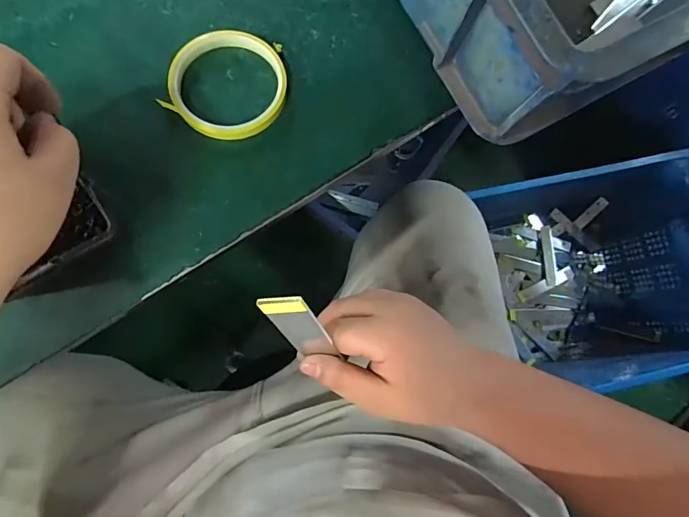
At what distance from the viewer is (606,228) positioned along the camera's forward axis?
3.700 ft

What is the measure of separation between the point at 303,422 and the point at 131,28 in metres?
0.380

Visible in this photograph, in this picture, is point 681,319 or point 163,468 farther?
point 681,319

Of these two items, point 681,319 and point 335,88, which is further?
point 681,319

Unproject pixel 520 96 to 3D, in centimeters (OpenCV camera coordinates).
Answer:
(12.0, -11.1, 30.0)

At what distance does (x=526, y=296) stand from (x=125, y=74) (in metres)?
0.992

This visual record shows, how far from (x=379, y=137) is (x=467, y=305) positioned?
0.677ft

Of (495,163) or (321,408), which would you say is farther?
(495,163)

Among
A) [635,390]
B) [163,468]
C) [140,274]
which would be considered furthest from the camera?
[635,390]

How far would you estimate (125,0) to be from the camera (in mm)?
360

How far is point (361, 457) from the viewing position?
35.5 centimetres

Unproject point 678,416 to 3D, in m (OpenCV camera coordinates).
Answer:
(0.854, 0.403, 1.144)

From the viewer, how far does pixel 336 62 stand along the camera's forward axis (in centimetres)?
36.8

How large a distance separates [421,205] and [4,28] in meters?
0.439

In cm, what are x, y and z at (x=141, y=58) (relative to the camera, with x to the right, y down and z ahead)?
(-16.8, -16.6, 35.7)

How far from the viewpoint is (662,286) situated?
101.7 cm

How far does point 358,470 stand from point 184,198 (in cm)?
25.4

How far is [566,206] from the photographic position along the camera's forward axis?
1.114 meters

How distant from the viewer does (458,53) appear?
34.0 cm

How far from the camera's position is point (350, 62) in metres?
0.370

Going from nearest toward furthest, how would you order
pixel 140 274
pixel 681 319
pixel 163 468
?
pixel 140 274, pixel 163 468, pixel 681 319

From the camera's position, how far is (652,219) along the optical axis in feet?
3.310

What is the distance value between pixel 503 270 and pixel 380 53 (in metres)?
0.836
